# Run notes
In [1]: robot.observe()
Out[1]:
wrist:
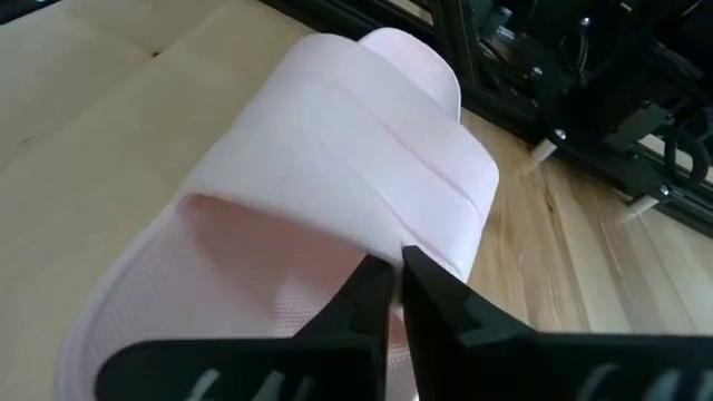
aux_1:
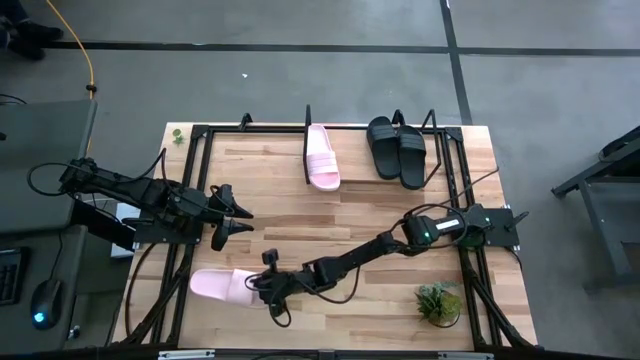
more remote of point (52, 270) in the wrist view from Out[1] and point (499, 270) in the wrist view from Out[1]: point (499, 270) in the wrist view from Out[1]
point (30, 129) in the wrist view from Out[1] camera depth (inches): 5.6
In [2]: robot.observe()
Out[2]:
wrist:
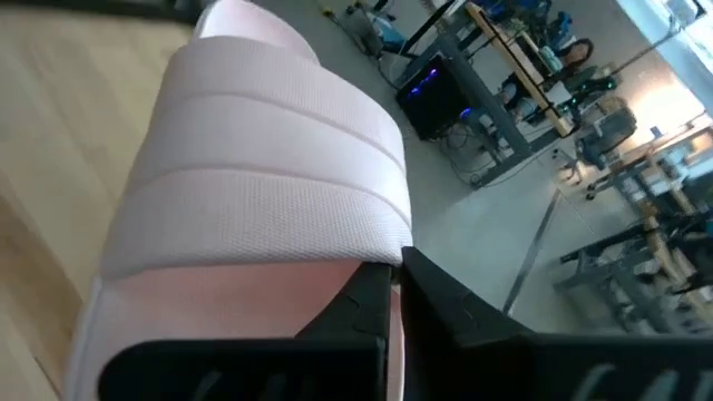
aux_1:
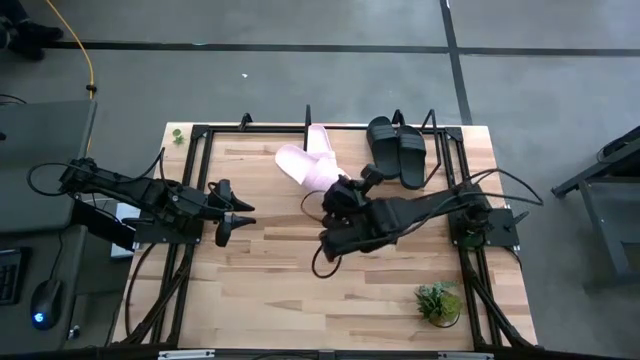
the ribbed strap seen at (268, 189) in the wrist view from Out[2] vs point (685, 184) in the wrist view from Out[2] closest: ribbed strap seen at (268, 189) in the wrist view from Out[2]
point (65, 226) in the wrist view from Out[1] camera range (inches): 4.8
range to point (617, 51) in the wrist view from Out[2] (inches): 155.0
